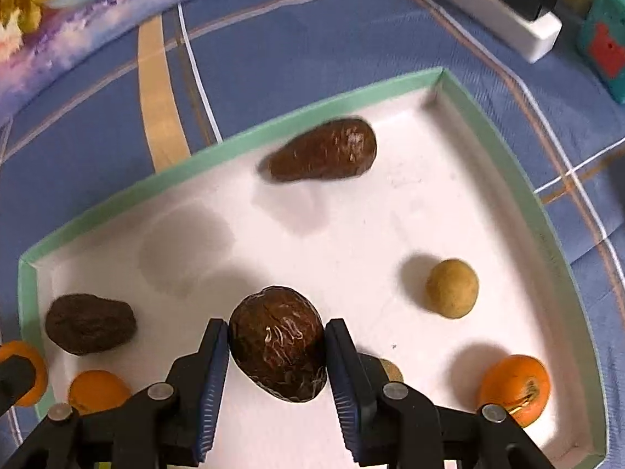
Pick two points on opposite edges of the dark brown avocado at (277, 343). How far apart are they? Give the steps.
Actual size ≈ 4.2 cm
Endpoints: (273, 285), (281, 400)
Size in the image = √((281 - 273)² + (400 - 285)²) = 115 px
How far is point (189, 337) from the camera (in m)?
0.169
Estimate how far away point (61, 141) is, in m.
0.239
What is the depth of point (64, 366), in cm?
18.2
